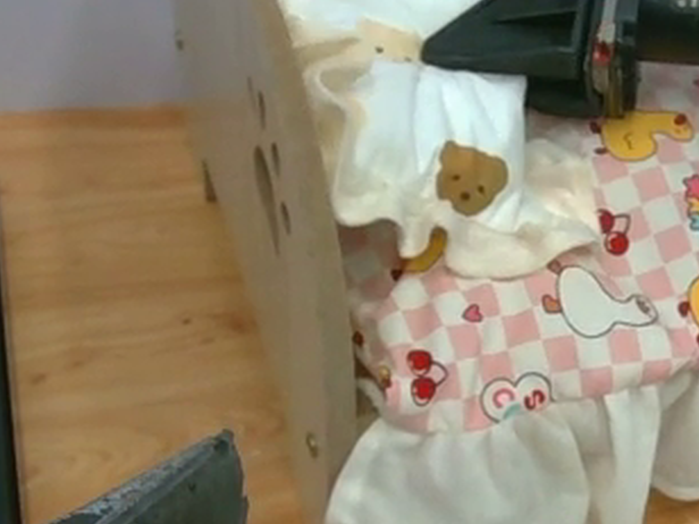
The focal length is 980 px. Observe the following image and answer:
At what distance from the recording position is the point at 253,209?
503 mm

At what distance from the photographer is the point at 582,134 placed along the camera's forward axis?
0.485 meters

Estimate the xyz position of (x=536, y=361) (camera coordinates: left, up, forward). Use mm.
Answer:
(-83, -44, 428)

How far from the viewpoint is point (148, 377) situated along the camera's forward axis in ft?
1.995

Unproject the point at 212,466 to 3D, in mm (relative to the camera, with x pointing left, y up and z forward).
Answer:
(18, -28, 136)

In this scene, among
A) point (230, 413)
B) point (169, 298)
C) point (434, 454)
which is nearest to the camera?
point (434, 454)

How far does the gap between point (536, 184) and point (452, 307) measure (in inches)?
3.09

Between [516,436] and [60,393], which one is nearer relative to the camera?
[516,436]

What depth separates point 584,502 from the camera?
44.8 cm

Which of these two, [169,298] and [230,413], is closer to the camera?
[230,413]

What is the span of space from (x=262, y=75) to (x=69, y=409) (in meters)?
0.261

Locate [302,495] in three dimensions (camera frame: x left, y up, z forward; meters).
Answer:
(0.023, -0.124, 0.526)

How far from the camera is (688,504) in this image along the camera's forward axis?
1.771ft

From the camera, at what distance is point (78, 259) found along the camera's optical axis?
679mm

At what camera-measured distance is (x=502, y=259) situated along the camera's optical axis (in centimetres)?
44.1

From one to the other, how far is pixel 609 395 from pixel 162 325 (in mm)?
308

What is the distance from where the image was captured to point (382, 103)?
456 millimetres

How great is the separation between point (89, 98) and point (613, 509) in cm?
52.6

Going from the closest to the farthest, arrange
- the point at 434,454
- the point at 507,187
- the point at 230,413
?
the point at 434,454 < the point at 507,187 < the point at 230,413

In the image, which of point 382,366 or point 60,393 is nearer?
point 382,366

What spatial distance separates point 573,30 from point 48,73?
1.497ft

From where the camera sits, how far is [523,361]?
427 millimetres

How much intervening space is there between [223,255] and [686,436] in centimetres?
33.7
